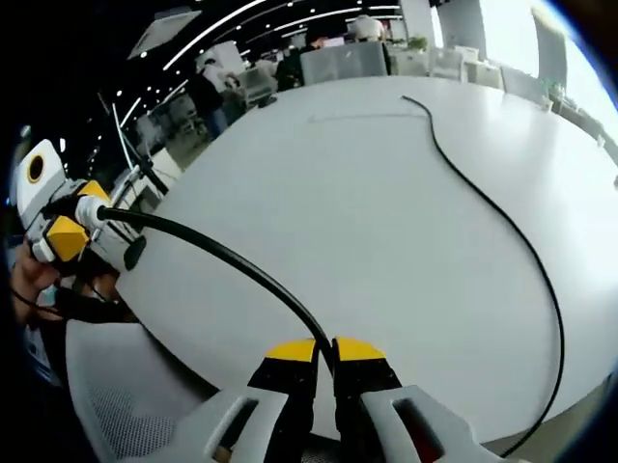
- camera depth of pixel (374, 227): 9.0 in.
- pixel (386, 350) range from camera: 5.9 in.
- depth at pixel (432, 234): 7.9 in.
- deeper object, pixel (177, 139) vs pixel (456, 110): Pixel (177, 139).
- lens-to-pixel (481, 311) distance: 5.4 in.
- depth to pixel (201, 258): 11.2 in.
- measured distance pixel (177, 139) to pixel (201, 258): 211.4 in.
